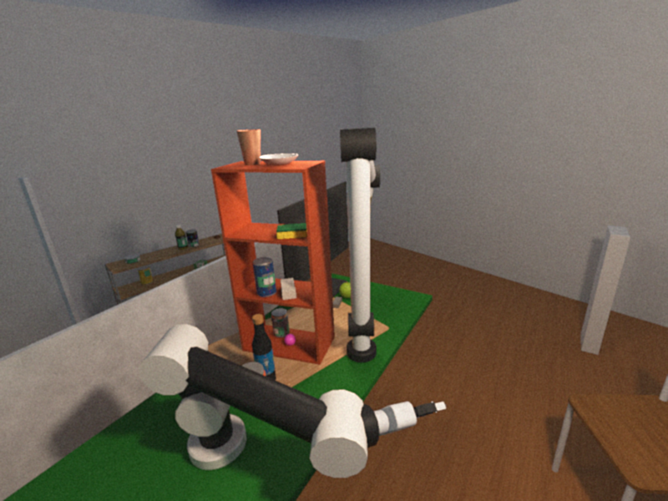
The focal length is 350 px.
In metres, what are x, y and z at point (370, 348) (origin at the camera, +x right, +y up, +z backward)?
(0.123, -0.331, -1.188)

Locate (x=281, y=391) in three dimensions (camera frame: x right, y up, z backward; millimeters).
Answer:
(-108, -291, -728)

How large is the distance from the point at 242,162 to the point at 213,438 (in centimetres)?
79.7

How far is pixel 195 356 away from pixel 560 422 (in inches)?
85.04

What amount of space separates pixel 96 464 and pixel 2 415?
378mm

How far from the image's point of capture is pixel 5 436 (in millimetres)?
1011

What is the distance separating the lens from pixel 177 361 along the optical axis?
2.433 feet

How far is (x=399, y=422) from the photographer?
72.6 cm

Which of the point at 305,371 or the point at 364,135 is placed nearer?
the point at 364,135

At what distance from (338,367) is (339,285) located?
57.2cm

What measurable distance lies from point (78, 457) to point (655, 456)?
6.279ft

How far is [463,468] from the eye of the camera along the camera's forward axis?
179.1cm

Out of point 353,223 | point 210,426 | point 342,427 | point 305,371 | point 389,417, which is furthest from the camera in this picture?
point 305,371

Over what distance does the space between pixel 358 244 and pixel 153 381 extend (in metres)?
0.591

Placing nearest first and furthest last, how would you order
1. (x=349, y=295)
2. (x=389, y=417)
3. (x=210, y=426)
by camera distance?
(x=389, y=417), (x=210, y=426), (x=349, y=295)

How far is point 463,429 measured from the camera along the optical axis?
2.003 meters

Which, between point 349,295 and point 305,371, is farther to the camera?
point 349,295

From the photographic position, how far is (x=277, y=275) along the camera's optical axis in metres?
1.958

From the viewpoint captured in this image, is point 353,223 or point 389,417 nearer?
point 389,417

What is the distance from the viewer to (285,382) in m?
1.109

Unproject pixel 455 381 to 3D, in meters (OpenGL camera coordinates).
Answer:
(0.813, -0.875, -2.358)

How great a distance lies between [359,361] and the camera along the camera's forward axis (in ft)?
3.838

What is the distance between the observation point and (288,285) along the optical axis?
1175 millimetres
